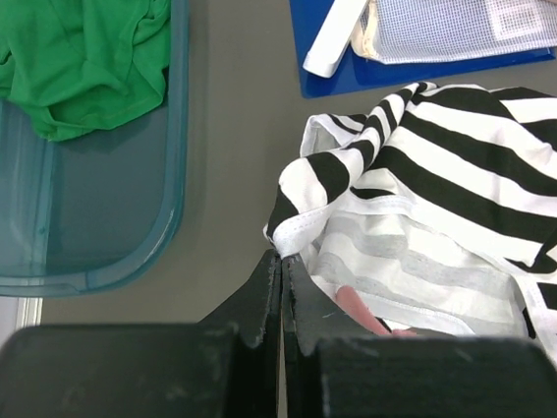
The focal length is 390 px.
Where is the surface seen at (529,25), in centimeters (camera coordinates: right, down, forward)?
(24.1, -17.7, 36.4)

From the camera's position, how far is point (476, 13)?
376mm

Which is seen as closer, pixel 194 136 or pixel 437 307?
pixel 437 307

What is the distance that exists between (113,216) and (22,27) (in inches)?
7.59

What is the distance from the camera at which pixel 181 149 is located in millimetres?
317

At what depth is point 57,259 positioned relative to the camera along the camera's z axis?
1.323 feet

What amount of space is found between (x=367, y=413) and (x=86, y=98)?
43.1 cm

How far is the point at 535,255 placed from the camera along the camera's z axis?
0.27 m

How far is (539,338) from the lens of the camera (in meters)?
0.28

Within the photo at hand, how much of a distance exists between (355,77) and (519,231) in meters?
0.22

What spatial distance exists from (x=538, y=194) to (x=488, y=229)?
0.04 m

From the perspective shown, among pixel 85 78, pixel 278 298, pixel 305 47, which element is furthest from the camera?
pixel 305 47

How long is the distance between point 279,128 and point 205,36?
0.14 m

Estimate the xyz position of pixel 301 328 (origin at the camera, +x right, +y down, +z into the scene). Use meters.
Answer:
(0.004, 0.023, 0.075)

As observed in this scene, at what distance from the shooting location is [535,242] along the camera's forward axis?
0.27 m

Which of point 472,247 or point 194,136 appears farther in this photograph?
point 194,136

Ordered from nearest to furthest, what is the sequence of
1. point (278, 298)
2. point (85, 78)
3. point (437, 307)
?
point (278, 298), point (437, 307), point (85, 78)

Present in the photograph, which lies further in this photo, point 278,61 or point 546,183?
point 278,61

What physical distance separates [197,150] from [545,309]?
0.34 metres

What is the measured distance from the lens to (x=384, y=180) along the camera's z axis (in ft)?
0.83

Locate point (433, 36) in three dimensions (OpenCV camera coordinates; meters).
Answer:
(0.156, -0.173, 0.381)

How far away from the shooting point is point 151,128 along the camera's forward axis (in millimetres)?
415

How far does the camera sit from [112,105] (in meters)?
0.40
